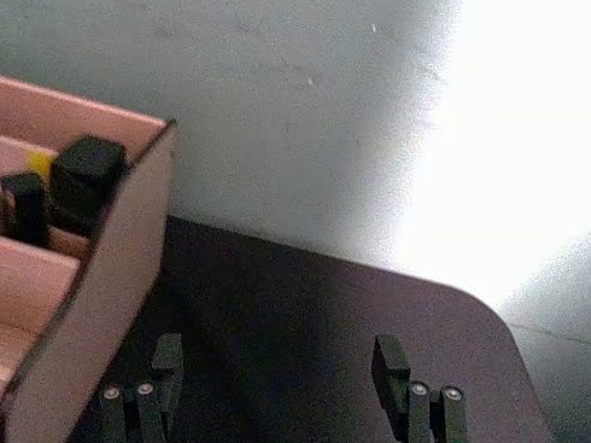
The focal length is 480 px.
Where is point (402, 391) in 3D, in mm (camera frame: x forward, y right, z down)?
(152, 33, 53)

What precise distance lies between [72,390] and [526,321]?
45.4 cm

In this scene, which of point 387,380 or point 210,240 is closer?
point 387,380

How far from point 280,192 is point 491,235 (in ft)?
0.664

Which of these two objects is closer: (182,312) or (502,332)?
(182,312)

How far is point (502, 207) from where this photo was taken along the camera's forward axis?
0.442 m

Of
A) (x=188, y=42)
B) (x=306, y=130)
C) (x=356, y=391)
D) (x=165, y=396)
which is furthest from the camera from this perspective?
(x=306, y=130)

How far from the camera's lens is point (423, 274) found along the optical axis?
0.492 m

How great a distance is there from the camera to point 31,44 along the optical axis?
14.79 inches

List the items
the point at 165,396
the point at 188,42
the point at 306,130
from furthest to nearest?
the point at 306,130, the point at 188,42, the point at 165,396

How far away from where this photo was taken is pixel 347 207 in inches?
17.75

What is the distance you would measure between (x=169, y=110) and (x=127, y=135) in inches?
4.08

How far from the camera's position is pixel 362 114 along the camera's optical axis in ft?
1.303

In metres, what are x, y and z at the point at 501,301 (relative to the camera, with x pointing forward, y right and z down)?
(0.509, 0.210, 0.081)

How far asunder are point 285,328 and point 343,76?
0.204 metres

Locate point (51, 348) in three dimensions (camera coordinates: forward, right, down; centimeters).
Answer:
(20.3, -10.7, 5.6)

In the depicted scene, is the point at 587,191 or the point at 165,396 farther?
the point at 587,191

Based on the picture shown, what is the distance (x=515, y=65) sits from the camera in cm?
36.9

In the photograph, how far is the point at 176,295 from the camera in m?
0.364

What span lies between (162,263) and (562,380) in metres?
0.472

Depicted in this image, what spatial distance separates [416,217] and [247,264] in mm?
165

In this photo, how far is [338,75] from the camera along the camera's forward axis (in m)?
0.379

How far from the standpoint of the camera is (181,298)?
0.363 metres
